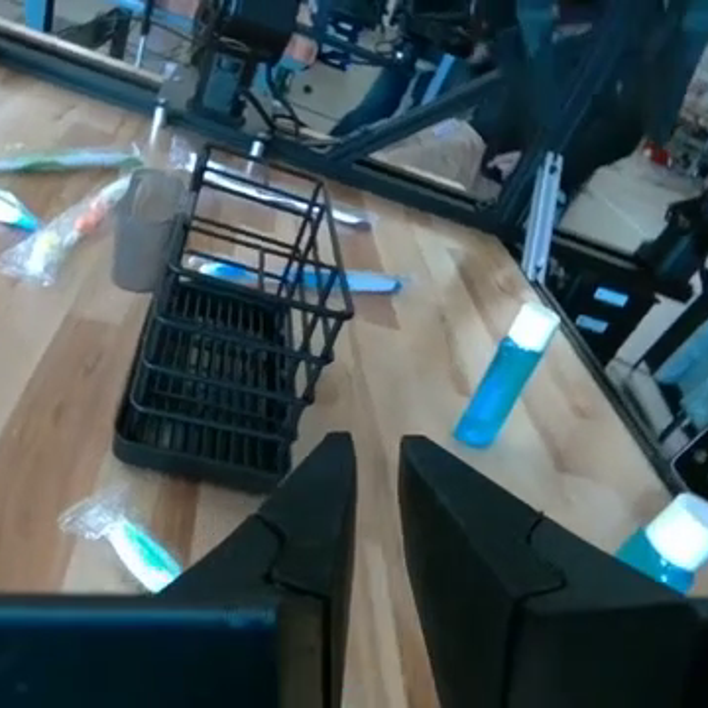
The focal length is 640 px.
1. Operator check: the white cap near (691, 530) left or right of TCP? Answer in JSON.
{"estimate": "right"}
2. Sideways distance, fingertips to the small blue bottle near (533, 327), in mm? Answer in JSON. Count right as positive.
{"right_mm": 112}
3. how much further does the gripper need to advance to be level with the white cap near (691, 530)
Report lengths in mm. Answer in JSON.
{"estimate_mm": 108}
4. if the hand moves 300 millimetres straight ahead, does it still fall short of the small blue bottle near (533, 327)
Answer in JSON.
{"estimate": false}
